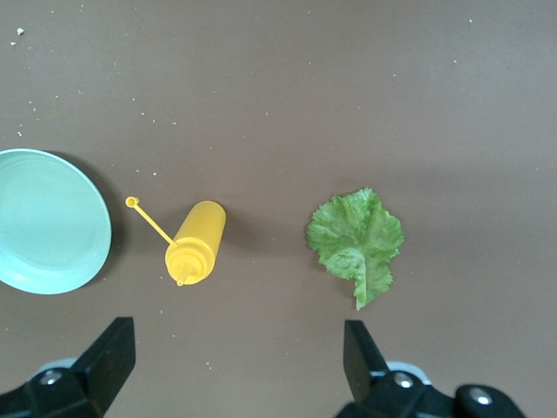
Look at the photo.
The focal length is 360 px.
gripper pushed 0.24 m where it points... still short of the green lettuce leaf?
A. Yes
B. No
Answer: A.
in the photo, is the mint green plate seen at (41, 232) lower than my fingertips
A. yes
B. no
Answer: B.
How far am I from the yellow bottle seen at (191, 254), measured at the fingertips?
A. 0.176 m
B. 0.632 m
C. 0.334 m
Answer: A.
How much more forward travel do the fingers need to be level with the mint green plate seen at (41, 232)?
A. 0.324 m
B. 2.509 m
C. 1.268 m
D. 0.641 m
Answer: A.
